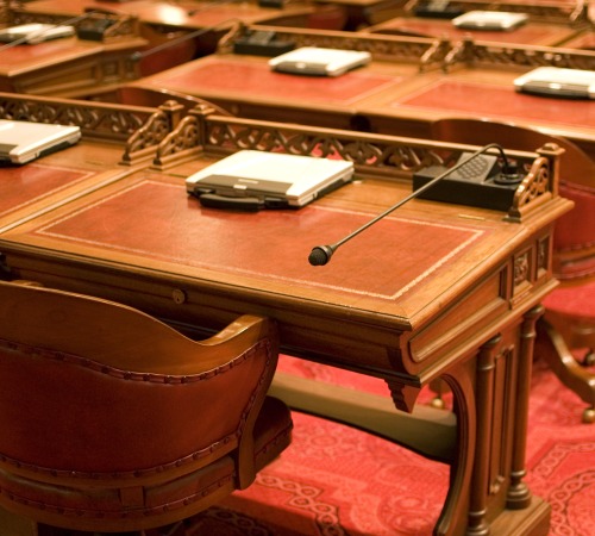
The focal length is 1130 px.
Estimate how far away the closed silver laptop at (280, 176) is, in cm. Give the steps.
Edge pixels: (190, 175), (340, 186)
Physical span ≈ 35.6 cm
Span in pixels = √((340 - 190)² + (186 - 175)²) = 150 px
Depth = focal length · physical span / span in pixels = 1130 · 35.6 / 150 = 268.2 cm
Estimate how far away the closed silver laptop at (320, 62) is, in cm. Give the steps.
Edge pixels: (272, 58), (365, 65)
Physical span ≈ 35.7 cm
Span in pixels = √((365 - 272)² + (65 - 58)²) = 93 px
Depth = focal length · physical span / span in pixels = 1130 · 35.7 / 93 = 433.8 cm
